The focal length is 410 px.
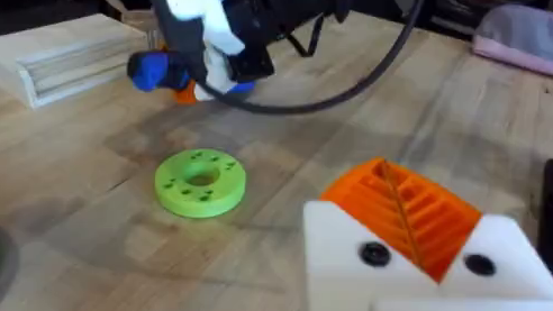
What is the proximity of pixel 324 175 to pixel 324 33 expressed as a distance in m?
0.46

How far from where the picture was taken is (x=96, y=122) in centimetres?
50.1

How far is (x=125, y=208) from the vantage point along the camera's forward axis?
391mm

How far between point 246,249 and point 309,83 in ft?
1.13

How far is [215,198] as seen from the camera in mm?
383

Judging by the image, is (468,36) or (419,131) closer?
(419,131)

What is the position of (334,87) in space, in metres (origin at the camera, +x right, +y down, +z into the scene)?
(0.090, -0.107, 0.637)

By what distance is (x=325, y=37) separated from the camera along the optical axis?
0.81m

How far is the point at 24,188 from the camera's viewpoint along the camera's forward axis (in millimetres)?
402

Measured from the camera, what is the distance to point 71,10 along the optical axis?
300.9cm

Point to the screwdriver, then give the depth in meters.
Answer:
(156, 70), 0.428 meters

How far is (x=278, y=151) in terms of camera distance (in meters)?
0.49

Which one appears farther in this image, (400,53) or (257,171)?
(400,53)

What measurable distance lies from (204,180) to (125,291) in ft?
0.45

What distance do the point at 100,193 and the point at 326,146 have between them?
259 mm

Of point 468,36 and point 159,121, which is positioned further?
point 468,36

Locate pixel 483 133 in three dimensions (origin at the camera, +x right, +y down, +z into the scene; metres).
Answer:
(0.285, -0.031, 0.559)

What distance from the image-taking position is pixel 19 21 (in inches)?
108.73
